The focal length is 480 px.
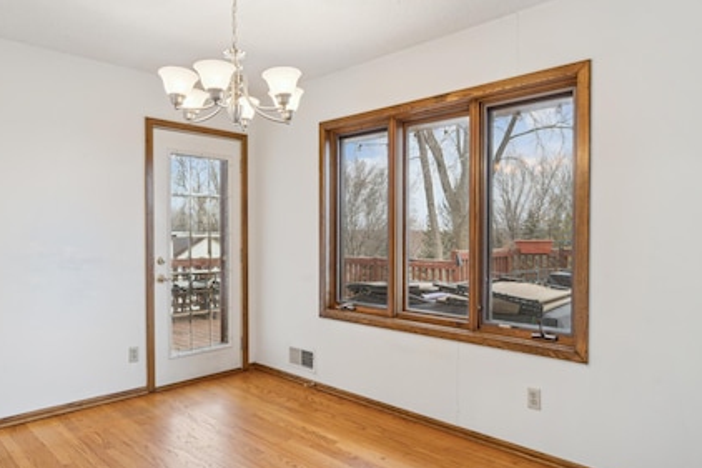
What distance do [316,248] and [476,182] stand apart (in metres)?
1.53

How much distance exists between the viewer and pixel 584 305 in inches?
107

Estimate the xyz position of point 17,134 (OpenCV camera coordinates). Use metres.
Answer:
(-2.31, -0.69, 3.18)

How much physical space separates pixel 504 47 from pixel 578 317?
166 centimetres

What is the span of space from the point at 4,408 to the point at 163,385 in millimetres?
1128

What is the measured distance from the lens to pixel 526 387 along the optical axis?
2931 mm

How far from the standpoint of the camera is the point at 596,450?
2691mm

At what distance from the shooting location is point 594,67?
2.69 meters

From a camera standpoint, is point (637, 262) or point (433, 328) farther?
point (433, 328)

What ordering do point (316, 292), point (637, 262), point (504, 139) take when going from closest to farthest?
point (637, 262) → point (504, 139) → point (316, 292)

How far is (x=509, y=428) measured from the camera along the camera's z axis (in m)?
3.00

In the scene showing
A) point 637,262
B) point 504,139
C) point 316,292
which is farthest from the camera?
point 316,292

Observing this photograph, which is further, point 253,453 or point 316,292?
point 316,292

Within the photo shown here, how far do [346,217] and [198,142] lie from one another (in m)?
1.48

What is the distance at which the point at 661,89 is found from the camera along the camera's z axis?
2.48 m

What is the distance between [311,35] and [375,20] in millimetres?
459

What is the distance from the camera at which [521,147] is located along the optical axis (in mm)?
3095

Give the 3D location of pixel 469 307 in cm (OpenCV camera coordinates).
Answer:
(78, 48, 325)

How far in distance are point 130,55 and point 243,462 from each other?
2.93 meters

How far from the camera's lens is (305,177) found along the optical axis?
422 cm

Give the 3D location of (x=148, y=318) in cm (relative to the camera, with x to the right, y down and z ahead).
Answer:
(-166, 69, 386)

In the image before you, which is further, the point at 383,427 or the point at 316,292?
the point at 316,292

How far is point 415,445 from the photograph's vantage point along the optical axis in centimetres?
305
